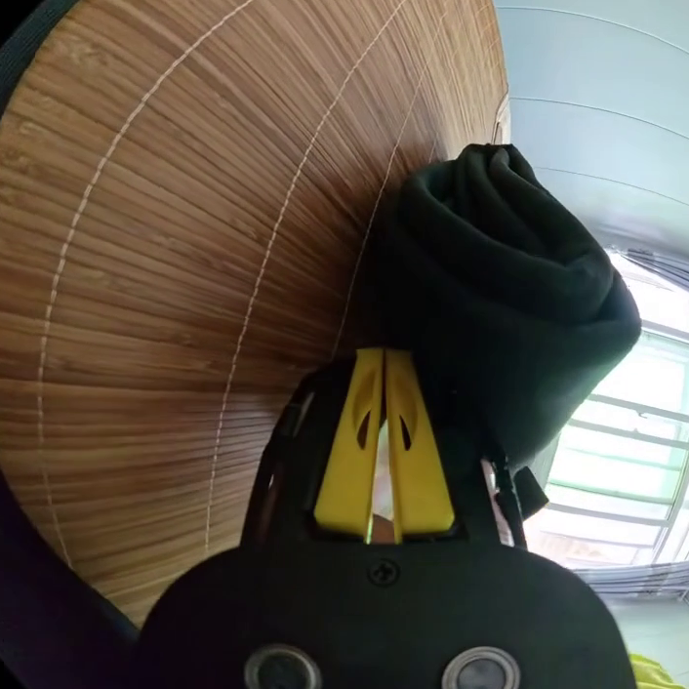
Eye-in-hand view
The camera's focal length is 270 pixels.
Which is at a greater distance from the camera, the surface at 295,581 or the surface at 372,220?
the surface at 372,220
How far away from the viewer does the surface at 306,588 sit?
4.1cm
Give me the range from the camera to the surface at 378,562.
4.5cm
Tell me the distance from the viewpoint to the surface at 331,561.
4.6cm
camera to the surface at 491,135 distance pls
58.3cm
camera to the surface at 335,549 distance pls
4.8cm
